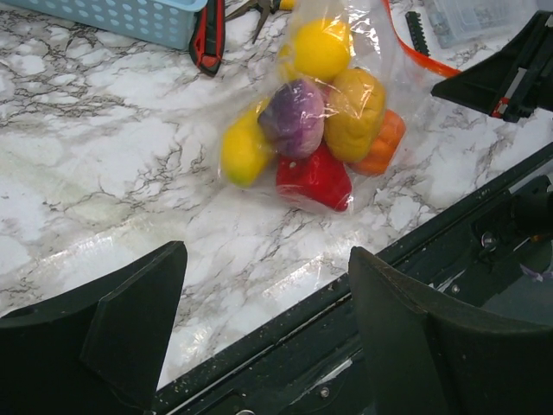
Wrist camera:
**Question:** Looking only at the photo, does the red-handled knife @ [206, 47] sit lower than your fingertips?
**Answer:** No.

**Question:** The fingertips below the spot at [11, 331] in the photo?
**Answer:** No.

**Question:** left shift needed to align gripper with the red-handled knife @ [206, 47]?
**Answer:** Yes.

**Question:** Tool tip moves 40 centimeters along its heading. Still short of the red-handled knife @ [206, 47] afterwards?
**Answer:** No.

